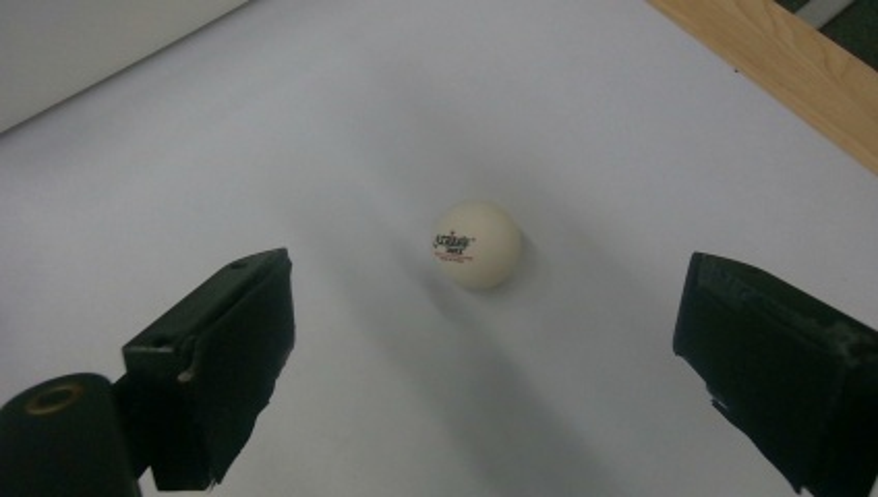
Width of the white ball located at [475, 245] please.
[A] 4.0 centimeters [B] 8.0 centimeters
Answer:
A
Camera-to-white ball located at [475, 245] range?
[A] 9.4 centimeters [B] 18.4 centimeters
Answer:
B
